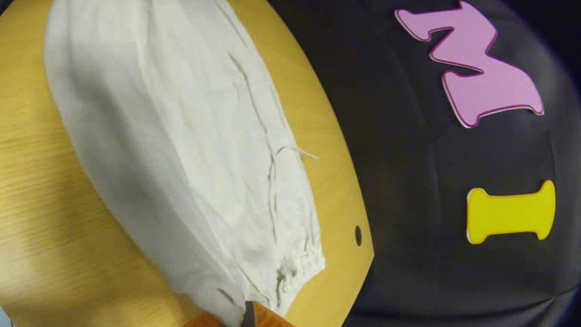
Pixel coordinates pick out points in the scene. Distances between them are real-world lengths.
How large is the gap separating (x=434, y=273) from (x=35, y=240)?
0.882 m

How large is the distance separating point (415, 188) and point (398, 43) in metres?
0.449

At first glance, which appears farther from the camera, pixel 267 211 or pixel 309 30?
pixel 309 30

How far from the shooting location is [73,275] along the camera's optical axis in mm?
83

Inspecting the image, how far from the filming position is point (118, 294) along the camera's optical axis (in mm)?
103

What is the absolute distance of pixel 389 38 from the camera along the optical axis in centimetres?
54.7

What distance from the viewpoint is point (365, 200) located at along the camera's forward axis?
724 mm

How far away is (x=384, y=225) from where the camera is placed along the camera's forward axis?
2.299 ft

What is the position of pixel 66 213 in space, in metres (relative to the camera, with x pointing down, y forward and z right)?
(0.028, 0.094, -0.131)

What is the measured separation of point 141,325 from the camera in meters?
0.104

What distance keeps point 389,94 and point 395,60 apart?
4.37 inches

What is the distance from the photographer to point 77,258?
3.56 inches

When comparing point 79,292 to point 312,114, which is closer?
point 79,292

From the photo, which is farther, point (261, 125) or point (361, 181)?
point (361, 181)

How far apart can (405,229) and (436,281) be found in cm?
24.0

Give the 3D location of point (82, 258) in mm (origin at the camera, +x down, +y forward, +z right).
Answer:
(61, 93, -121)

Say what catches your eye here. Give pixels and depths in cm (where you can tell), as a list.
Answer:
- loose thread [299,151]
- trousers [175,117]
- table [31,223]: 7.2 cm

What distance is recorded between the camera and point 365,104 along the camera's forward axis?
65.3 centimetres
